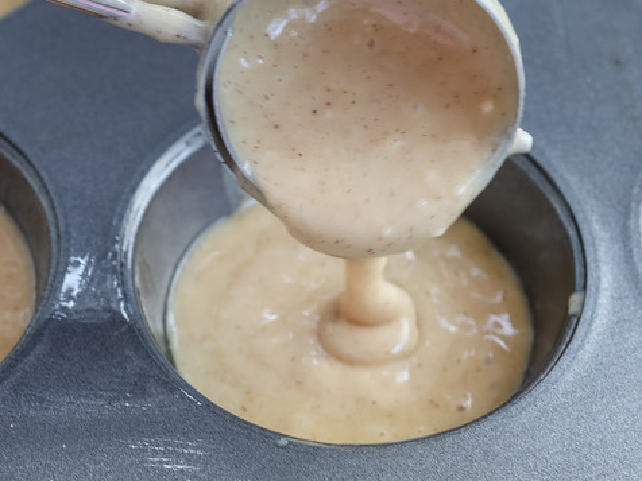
Please, the length of the batter-filled muffin cup at [495, 216] in inches? Answer in a sentence.
Answer: Tip to tip, the batter-filled muffin cup at [495, 216] measures about 2.9 inches.
In this picture, how far from the camera is the batter-filled muffin cup at [495, 216] in inches? Answer in a sentence.
Answer: The batter-filled muffin cup at [495, 216] has a depth from the camera of 10.7 inches.
How long is the pale batter at [320, 391], as best you can tell in inches? Answer in a sentence.
Answer: At full length, the pale batter at [320, 391] measures close to 2.2 inches.
